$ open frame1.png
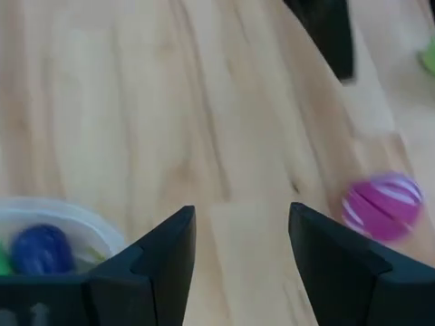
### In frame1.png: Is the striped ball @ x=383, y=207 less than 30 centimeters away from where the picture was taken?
Yes.

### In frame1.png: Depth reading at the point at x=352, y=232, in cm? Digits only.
7.9

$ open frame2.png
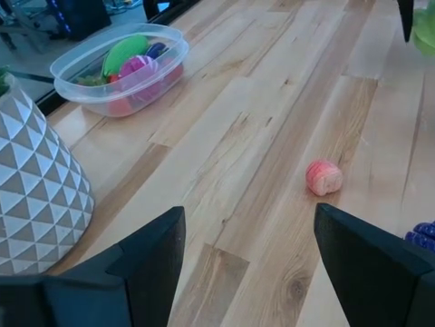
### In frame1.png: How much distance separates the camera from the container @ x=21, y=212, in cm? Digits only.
17.6

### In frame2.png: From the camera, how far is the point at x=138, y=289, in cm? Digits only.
6.4

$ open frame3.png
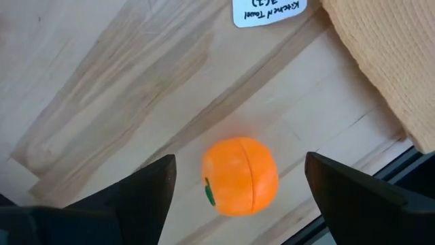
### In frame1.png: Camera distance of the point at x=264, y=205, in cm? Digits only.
23.3

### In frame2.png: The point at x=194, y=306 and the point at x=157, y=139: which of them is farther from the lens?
point at x=157, y=139

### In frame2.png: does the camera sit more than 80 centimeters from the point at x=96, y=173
No.

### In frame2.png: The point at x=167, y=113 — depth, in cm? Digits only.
36.9

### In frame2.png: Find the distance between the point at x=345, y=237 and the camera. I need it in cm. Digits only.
8.2

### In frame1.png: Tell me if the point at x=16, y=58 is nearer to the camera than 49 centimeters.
Yes.

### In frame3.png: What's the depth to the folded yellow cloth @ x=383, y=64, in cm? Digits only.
15.1

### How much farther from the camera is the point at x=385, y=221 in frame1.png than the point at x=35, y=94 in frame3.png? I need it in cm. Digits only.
3.7

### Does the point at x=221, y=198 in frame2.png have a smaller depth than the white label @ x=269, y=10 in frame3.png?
No.

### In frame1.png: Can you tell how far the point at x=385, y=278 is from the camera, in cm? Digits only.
5.6

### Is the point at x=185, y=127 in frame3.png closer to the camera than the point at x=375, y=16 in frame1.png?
Yes.

